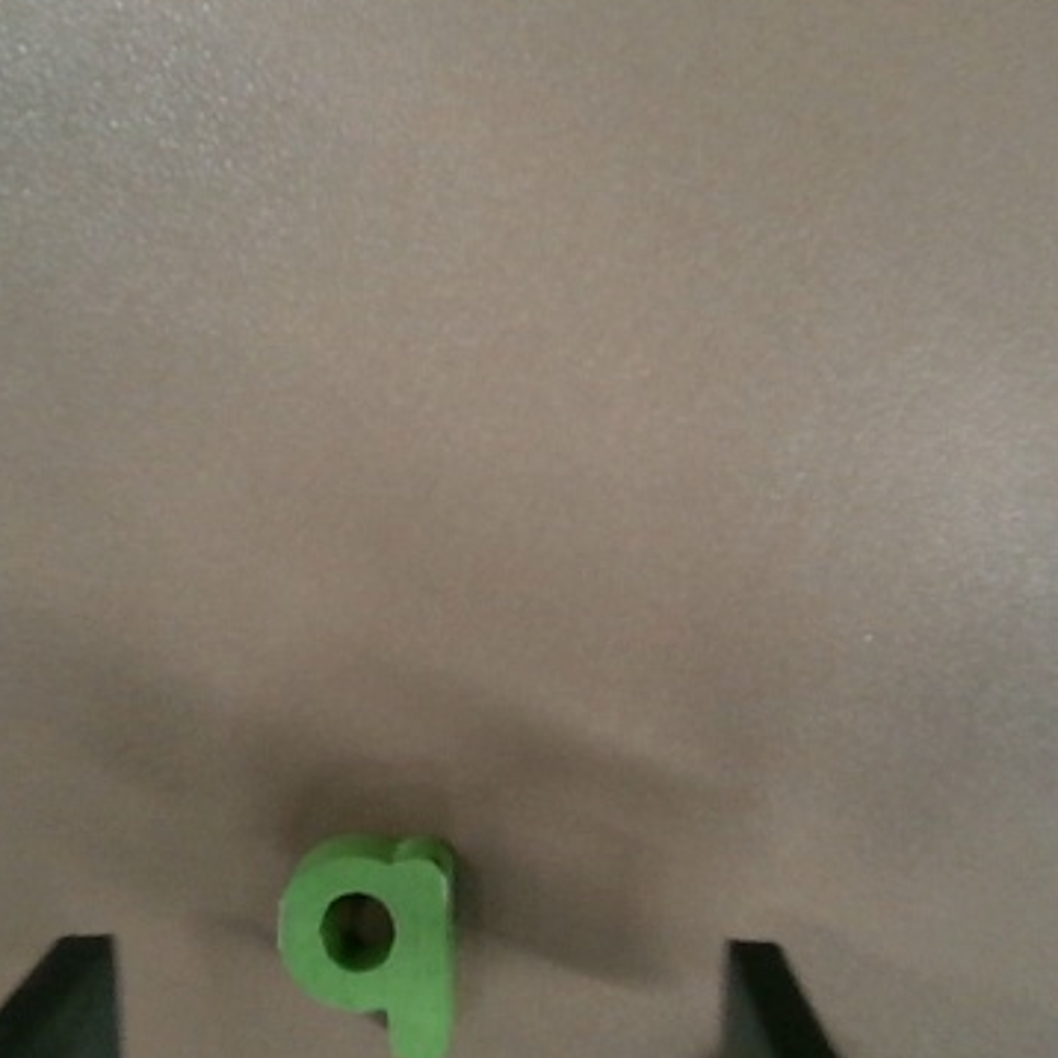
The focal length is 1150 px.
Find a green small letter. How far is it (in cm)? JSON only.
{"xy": [367, 935], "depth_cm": 16.6}
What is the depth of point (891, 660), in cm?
15.8
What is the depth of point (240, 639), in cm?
16.0
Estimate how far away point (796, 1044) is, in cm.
12.5
